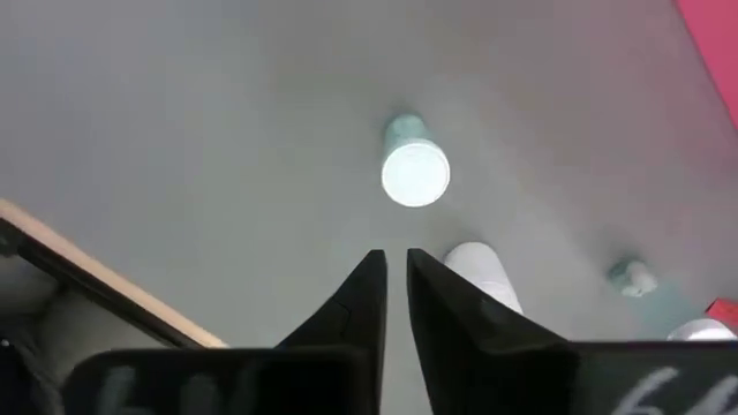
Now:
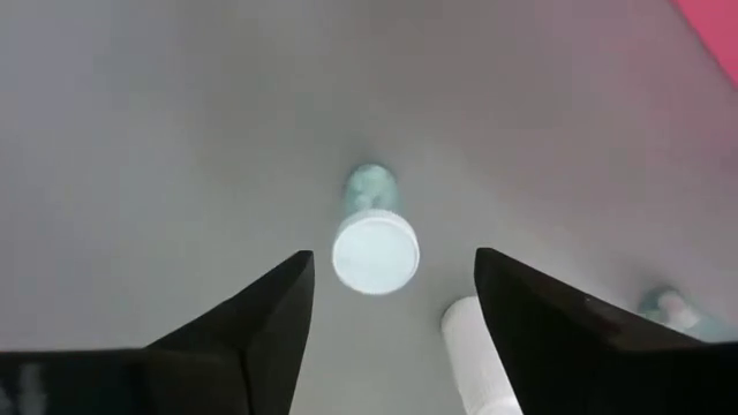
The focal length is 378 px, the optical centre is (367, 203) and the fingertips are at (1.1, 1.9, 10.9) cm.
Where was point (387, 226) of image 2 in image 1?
[427, 151]
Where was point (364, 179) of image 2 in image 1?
[403, 125]
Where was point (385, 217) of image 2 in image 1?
[426, 144]
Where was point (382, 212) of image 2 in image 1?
[424, 140]
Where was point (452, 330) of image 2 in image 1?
[457, 260]
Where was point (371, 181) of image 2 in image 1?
[409, 127]
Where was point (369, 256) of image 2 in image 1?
[409, 175]
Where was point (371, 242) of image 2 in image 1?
[413, 162]
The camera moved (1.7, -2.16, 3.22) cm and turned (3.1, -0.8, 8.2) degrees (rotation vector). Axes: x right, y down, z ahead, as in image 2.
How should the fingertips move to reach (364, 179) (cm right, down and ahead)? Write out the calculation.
In image 1: (403, 125)
Lens distortion: small
Without the rotation = (403, 125) rotated by (-3.1, 0.8, -8.2) degrees = (398, 141)
Shift in y = 141 − 179 = -38 px
Pixels from centre = 141 − 203 = -62 px
Depth = (focal length × move down − pixels from centre × move ahead) ÷ shift = (378 × (-2.16) − (-62) × 3.22) ÷ (-38) = (-816.48 − (-199.64)) ÷ (-38) = -616.84 ÷ (-38) = 16.2 cm
Right of the camera = (x − centre x) × depth ÷ focal length = (364 − 367) × 16.2 ÷ 378 = -0.1 cm
Down from the camera = (y − centre y) × depth ÷ focal length = (179 − 203) × 16.2 ÷ 378 = -1.0 cm
From the fingertips = (right, down, depth) − fingertips = (-0.1, -1.0, 16.2) − (1.1, 1.9, 10.9) = (-1.2, -2.9, 5.3) cm
Would closing now pinch that exact spot? no
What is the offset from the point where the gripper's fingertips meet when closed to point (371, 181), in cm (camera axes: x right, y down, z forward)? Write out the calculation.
In image 1: (409, 127)
Lens distortion: small
Without the rotation = (409, 127) rotated by (-3.1, 0.8, -8.2) degrees = (404, 142)
Shift in y = 142 − 181 = -39 px
Pixels from centre = 142 − 203 = -61 px
Depth = (focal length × move down − pixels from centre × move ahead) ÷ shift = (378 × (-2.16) − (-61) × 3.22) ÷ (-39) = (-816.48 − (-196.42)) ÷ (-39) = -620.06 ÷ (-39) = 15.9 cm
Right of the camera = (x − centre x) × depth ÷ focal length = (371 − 367) × 15.9 ÷ 378 = 0.2 cm
Down from the camera = (y − centre y) × depth ÷ focal length = (181 − 203) × 15.9 ÷ 378 = -0.9 cm
From the fingertips = (right, down, depth) − fingertips = (0.2, -0.9, 15.9) − (1.1, 1.9, 10.9) = (-0.9, -2.8, 5.0) cm
Would closing now pinch that exact spot? no
